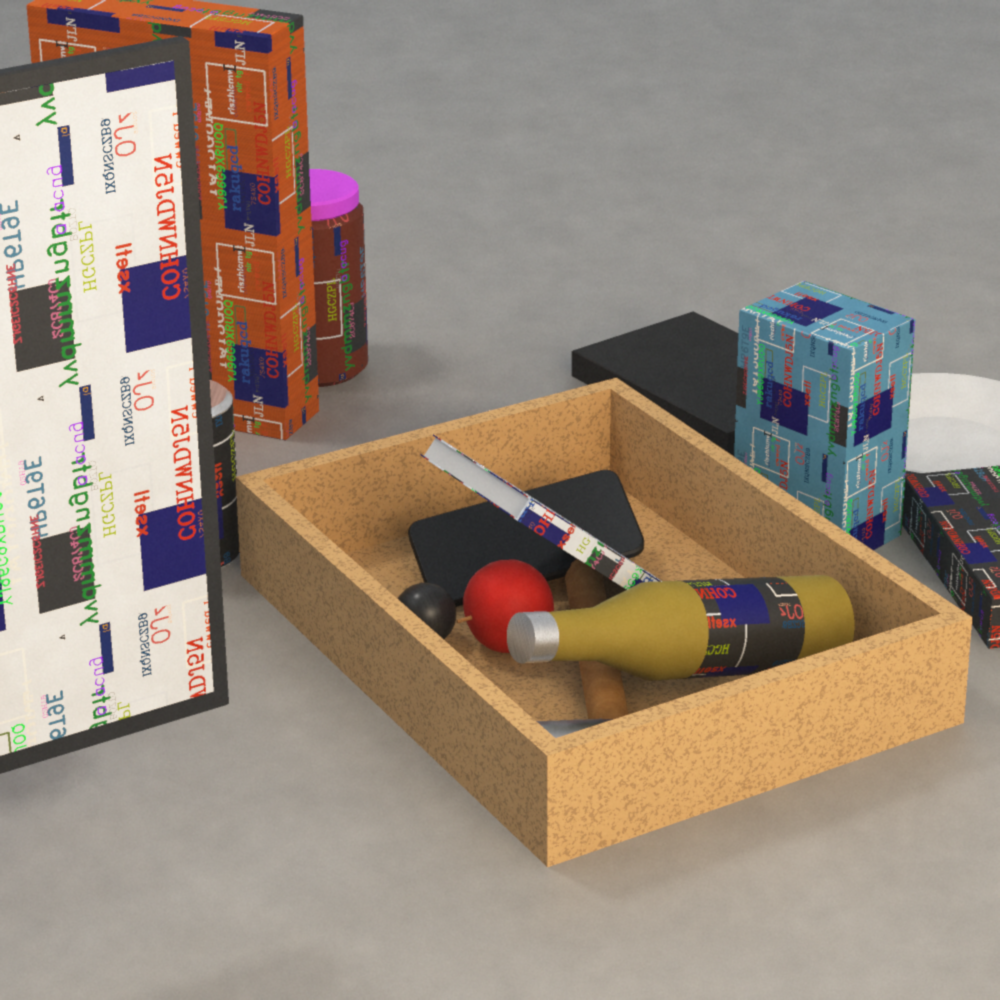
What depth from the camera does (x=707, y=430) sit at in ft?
6.816

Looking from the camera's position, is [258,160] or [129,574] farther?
[258,160]

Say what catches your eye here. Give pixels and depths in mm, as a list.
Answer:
- phone (501,537): 1893 mm
- bottle (693,627): 1700 mm

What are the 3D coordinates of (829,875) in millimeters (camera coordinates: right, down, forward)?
(186, 212, 1605)

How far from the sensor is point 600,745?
5.238ft

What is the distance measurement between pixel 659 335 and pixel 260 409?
328 millimetres

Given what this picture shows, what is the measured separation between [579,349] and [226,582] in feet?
1.340

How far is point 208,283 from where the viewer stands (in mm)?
2069

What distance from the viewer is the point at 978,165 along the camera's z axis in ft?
8.526

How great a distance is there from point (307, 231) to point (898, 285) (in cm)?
54.9

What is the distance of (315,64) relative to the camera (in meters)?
2.865

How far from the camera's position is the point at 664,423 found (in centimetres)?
195.3

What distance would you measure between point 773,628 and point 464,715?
0.679ft

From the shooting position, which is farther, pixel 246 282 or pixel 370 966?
pixel 246 282

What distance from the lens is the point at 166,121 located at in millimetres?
1380

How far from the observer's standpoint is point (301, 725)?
1.750 m

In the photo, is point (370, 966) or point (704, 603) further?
point (704, 603)

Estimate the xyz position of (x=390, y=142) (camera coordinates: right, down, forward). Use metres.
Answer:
(-0.103, -0.336, 2.663)
